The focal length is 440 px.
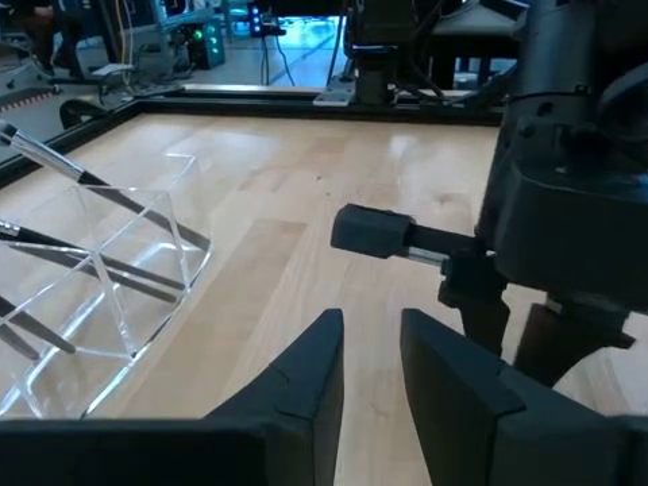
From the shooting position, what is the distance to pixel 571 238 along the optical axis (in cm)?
14.0

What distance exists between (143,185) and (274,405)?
464 mm

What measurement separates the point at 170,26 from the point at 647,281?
521.5cm

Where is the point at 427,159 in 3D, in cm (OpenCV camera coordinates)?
(11.8, -9.5, 50.2)

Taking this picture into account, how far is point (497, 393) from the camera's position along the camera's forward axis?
0.06m

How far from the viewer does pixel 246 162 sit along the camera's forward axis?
20.22 inches

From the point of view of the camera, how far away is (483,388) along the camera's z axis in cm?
6.5

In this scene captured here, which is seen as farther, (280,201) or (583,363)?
(280,201)

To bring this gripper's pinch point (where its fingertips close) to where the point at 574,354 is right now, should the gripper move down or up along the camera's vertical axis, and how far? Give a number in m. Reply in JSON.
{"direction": "down", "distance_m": 0.023}

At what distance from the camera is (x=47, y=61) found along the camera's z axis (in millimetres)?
4225

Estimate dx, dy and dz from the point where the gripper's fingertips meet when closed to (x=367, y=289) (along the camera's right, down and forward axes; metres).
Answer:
(0.020, 0.013, 0.201)

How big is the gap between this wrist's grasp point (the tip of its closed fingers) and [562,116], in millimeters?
108

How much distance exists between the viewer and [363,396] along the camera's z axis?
23.5cm

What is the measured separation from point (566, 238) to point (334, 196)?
1.001 feet

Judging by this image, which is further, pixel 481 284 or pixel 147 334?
pixel 147 334

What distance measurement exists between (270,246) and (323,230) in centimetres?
4.9

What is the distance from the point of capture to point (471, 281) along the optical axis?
0.19 meters

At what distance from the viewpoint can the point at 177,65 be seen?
181.43 inches

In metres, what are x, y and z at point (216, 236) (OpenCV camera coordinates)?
(-0.093, -0.005, 0.379)

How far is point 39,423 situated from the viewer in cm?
3.5

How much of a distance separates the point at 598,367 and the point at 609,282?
13.4 cm

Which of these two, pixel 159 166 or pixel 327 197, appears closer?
pixel 327 197

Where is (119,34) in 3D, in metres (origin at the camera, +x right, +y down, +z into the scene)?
(-2.035, -2.075, 4.353)

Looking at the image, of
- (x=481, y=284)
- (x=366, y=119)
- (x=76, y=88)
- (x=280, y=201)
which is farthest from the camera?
(x=76, y=88)

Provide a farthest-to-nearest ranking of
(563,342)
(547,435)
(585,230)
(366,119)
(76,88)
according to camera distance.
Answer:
(76,88) → (366,119) → (563,342) → (585,230) → (547,435)

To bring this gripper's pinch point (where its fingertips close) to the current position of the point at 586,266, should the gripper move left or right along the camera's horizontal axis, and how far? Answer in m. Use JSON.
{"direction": "right", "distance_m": 0.075}

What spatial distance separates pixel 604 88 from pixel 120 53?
509.4 centimetres
